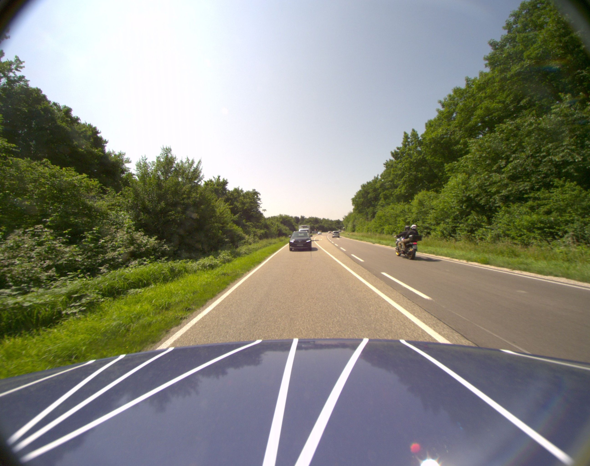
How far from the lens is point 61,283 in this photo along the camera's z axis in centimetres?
587

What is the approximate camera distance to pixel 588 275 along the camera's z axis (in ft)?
18.7

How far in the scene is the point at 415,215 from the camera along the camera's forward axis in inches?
868

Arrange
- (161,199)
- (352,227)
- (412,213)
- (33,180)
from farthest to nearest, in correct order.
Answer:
(352,227) → (412,213) → (161,199) → (33,180)

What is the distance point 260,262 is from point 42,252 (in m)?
8.17

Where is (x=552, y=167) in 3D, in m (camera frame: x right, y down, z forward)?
(14.13, -3.75, 11.44)

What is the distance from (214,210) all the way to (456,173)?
70.1ft

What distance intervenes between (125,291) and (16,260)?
2921 millimetres

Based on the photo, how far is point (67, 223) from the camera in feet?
26.4

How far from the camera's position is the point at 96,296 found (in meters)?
4.65

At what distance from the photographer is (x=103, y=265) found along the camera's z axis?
7.54 m

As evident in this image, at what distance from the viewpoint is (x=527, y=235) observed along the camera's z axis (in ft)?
34.5

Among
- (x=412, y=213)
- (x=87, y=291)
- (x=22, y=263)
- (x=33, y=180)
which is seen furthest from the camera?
(x=412, y=213)

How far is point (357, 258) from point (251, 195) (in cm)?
4009

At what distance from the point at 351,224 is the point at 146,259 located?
6912 centimetres

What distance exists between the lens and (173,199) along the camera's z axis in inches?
540

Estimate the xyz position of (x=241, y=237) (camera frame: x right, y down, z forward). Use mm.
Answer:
(-6966, 251, 26299)

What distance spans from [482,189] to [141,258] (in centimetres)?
2145

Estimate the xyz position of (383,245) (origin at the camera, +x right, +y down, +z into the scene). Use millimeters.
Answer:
(8881, 1026, 20984)

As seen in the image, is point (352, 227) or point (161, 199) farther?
point (352, 227)

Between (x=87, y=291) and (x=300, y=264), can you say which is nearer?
(x=87, y=291)

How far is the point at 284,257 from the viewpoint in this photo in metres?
13.8

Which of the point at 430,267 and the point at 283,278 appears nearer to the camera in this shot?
the point at 283,278
